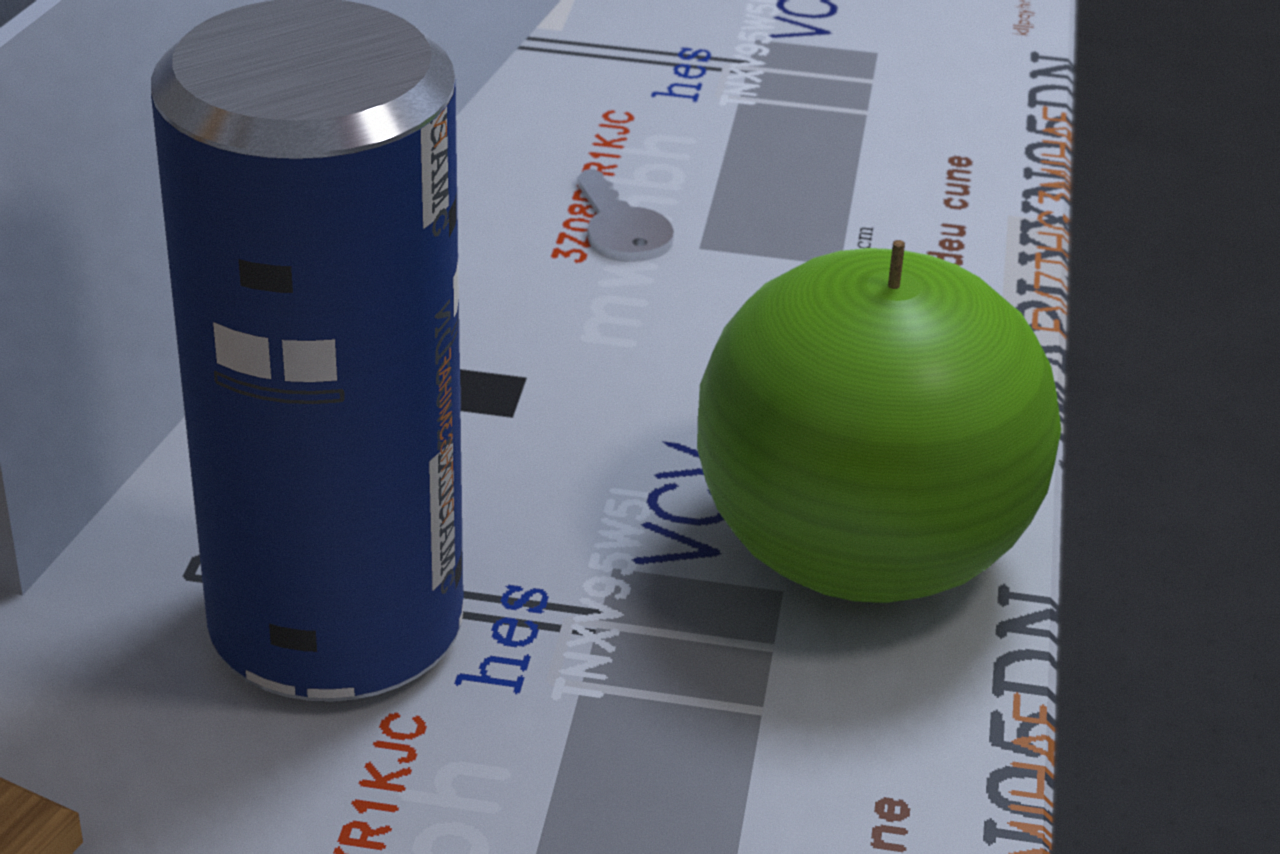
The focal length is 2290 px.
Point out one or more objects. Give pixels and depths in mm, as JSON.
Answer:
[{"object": "can", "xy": [318, 339], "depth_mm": 405}]

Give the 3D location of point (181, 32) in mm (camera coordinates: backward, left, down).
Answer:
(-492, 99, -85)

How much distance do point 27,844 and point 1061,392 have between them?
0.892 feet

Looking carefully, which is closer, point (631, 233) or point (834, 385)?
point (834, 385)

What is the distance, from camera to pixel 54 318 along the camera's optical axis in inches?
18.52

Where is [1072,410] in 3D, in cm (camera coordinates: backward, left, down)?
(-158.3, -29.9, -1.1)

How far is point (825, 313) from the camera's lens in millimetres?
459

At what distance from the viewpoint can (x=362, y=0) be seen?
0.576 metres

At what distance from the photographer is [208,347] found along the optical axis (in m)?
0.413

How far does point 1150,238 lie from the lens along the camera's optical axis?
1.766 meters

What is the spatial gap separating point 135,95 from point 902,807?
215 millimetres

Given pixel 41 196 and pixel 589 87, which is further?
pixel 589 87

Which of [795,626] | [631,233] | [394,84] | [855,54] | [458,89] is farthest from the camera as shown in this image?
[855,54]

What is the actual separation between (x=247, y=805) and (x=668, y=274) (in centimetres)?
20.7

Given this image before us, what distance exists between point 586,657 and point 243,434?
0.095 metres

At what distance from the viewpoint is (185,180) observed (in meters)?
0.393

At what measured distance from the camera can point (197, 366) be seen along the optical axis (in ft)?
1.375

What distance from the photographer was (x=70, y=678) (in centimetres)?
46.6
